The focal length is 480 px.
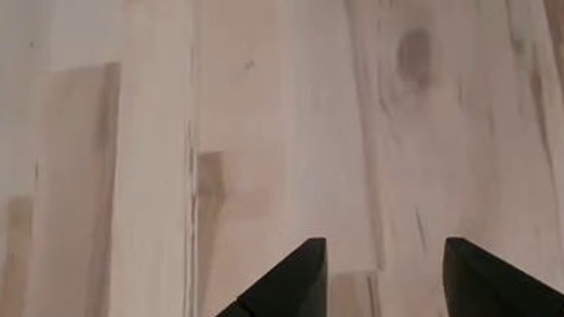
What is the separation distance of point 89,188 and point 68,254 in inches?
1.31

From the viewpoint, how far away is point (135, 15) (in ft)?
0.911

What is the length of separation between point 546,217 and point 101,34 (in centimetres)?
24.8

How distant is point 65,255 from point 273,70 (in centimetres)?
13.7

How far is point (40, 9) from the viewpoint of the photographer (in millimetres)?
295

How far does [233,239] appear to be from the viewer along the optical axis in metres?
0.229

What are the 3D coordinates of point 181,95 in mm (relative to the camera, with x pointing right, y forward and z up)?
(-51, 257, 32)

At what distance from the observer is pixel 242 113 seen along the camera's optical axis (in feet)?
0.805

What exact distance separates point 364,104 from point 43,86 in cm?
17.6

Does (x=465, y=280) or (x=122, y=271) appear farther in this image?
(x=122, y=271)

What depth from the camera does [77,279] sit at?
0.244 metres

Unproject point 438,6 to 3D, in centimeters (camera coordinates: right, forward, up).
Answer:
(7.9, 23.4, 7.6)

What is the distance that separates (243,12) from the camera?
0.857 ft

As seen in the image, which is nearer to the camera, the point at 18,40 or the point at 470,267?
the point at 470,267

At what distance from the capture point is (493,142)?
0.209 meters

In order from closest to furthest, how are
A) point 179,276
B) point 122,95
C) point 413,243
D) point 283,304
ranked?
point 283,304 < point 413,243 < point 179,276 < point 122,95

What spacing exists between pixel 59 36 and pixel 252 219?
0.157 metres

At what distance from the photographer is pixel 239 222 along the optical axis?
23.0 centimetres

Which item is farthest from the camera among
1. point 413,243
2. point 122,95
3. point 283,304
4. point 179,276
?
point 122,95

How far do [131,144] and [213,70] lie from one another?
5.7 centimetres

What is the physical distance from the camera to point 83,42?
28.1 centimetres

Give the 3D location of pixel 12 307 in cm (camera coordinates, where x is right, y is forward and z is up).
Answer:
(-13.0, 24.9, -7.3)
